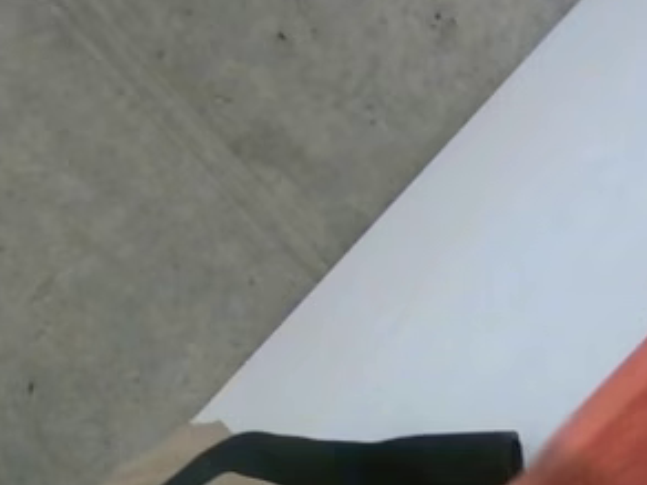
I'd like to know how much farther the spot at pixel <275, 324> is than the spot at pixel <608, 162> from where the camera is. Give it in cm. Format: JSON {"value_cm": 19.4}
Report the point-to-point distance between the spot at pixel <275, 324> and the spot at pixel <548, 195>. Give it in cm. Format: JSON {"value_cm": 25.0}
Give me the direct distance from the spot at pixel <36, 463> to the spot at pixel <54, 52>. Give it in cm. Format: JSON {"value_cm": 28.4}
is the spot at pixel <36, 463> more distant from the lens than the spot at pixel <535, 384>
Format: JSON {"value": true}
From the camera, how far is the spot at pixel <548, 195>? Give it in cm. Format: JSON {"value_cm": 47.8}
